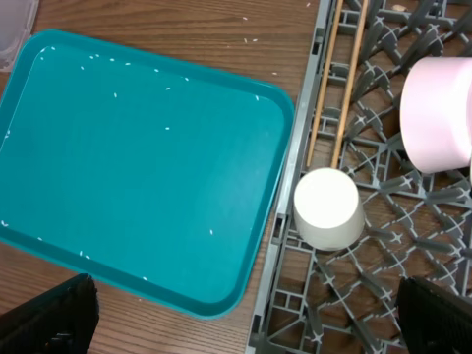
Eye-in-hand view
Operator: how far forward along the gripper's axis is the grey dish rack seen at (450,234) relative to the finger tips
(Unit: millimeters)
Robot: 230 millimetres
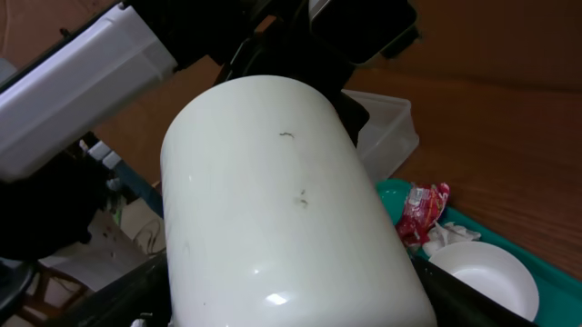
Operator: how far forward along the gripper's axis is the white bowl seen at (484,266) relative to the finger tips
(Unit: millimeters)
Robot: 211 millimetres
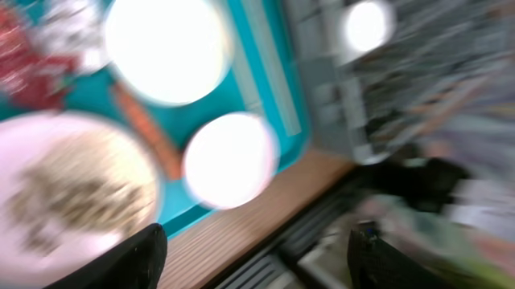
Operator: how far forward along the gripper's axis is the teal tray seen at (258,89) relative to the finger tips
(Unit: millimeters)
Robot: 294 millimetres
